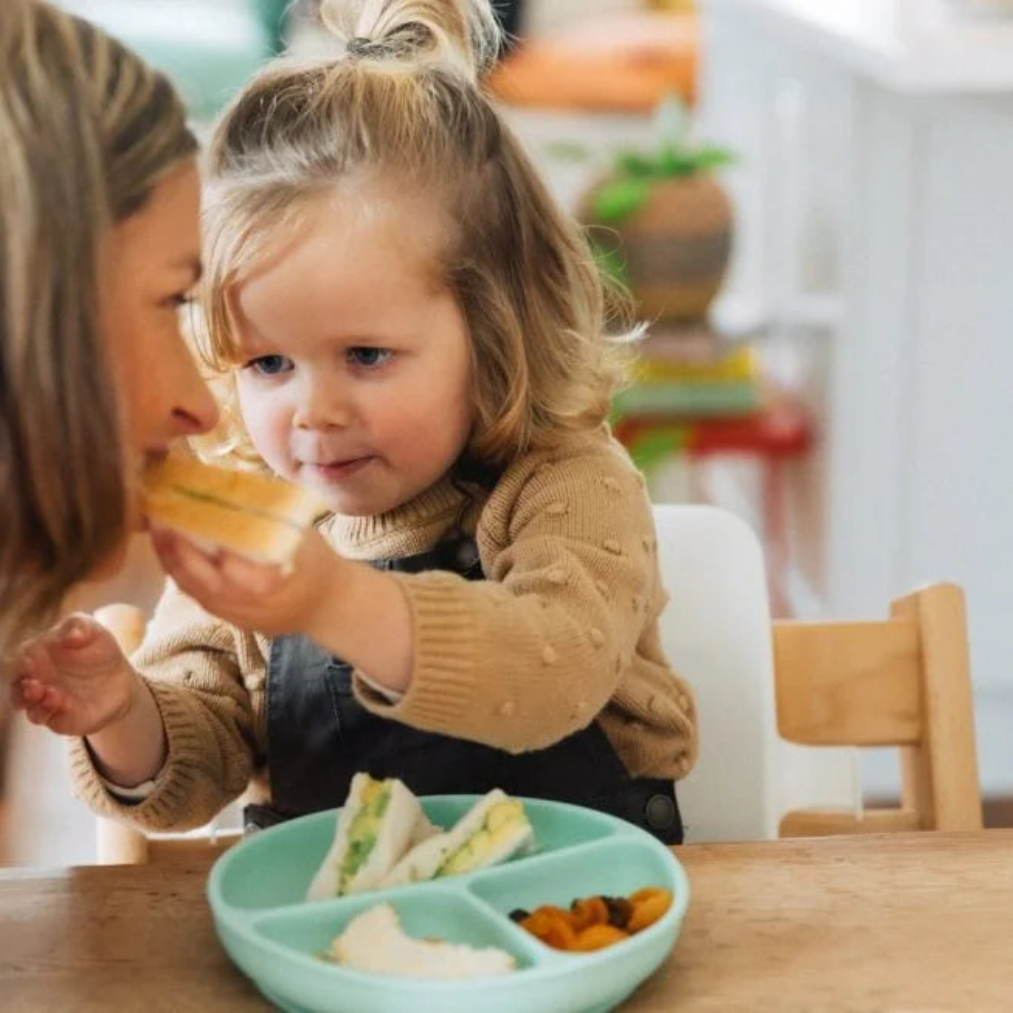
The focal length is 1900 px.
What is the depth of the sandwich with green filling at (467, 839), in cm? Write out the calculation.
Edges: (391, 886), (514, 796)
Real size ≈ 8.0 cm
Size in pixels = √((514 − 391)² + (886 − 796)²) = 152 px
Distance = focal length × real size ÷ size in pixels = 1900 × 8.0 ÷ 152 = 100.0 cm
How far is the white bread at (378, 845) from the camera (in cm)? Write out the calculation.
Edges: (368, 774), (317, 900)
Real size ≈ 7.2 cm
Size in pixels = √((368 − 317)² + (900 − 774)²) = 136 px
Distance = focal length × real size ÷ size in pixels = 1900 × 7.2 ÷ 136 = 100.6 cm
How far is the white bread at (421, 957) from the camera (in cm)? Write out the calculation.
Edges: (347, 925), (513, 972)
Real size ≈ 8.2 cm
Size in pixels = √((513 − 347)² + (972 − 925)²) = 173 px
Distance = focal length × real size ÷ size in pixels = 1900 × 8.2 ÷ 173 = 90.1 cm
